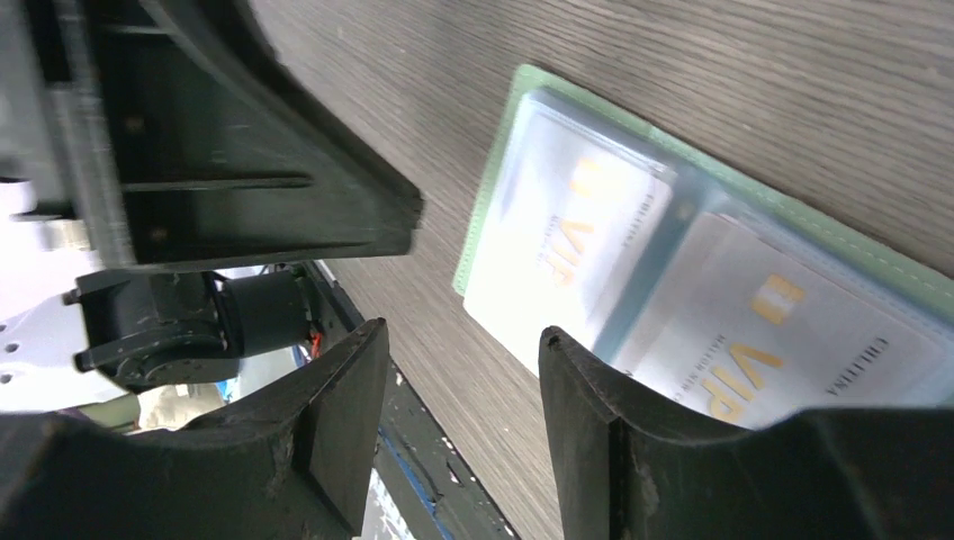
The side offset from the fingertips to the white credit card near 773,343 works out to 7.8cm right.
